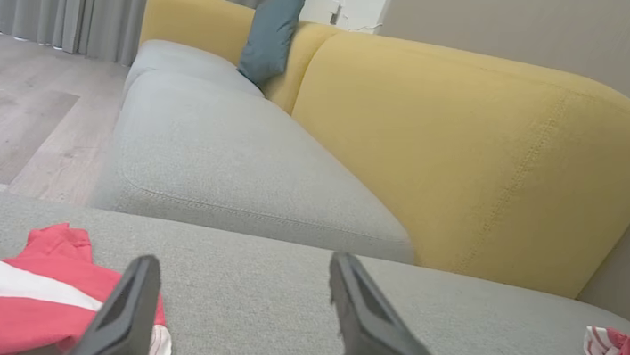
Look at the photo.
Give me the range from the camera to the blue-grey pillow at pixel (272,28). About 193.7 centimetres.
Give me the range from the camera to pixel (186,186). About 65.0 centimetres.
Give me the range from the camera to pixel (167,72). About 152.1 centimetres.
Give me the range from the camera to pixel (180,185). About 64.4 centimetres.
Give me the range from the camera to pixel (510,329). About 48.3 centimetres.
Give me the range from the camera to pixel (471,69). About 93.0 centimetres.
